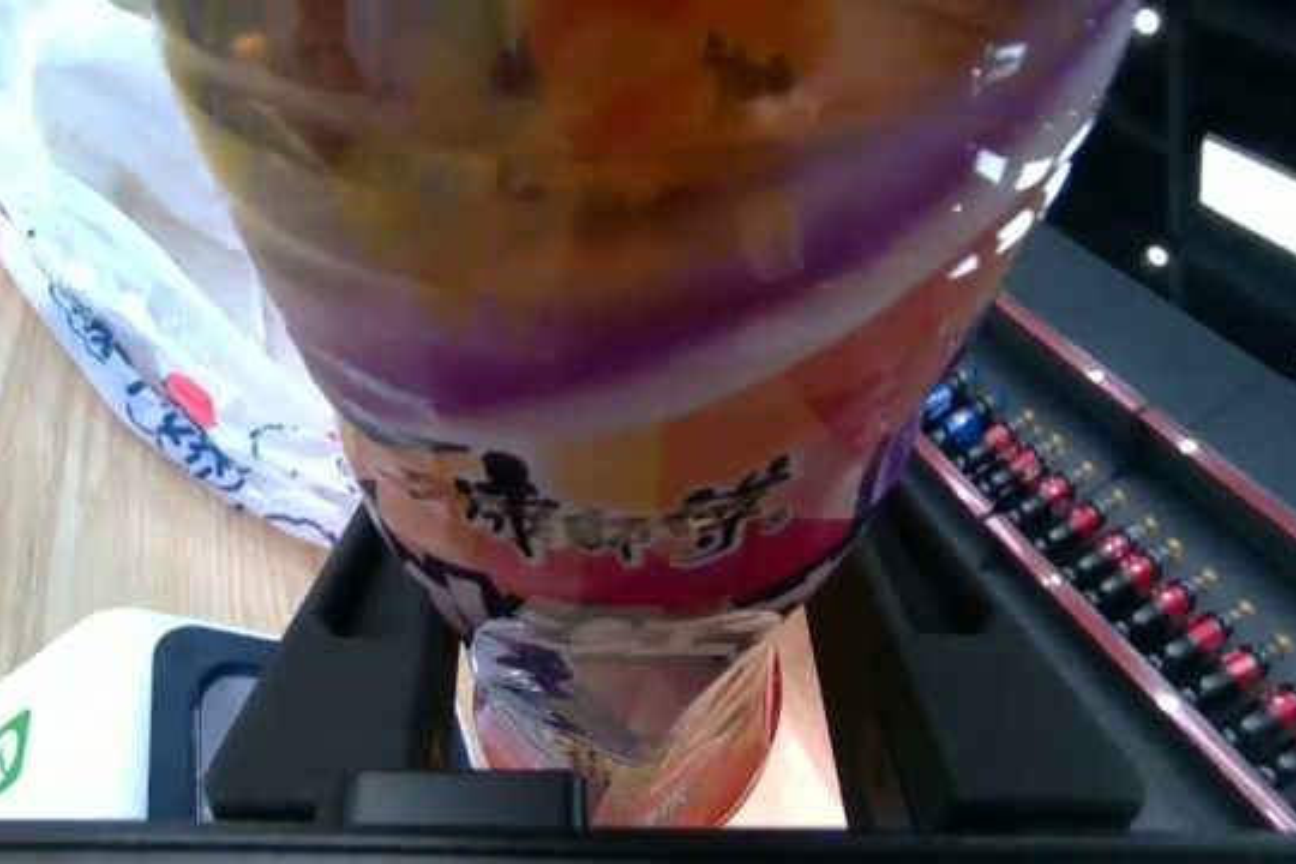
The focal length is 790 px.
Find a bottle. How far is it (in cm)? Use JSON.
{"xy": [1242, 668], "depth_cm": 146.9}
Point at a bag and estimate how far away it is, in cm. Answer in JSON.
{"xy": [102, 219], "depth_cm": 27.5}
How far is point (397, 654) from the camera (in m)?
0.08
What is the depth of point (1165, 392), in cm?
180.5
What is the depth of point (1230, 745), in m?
1.42
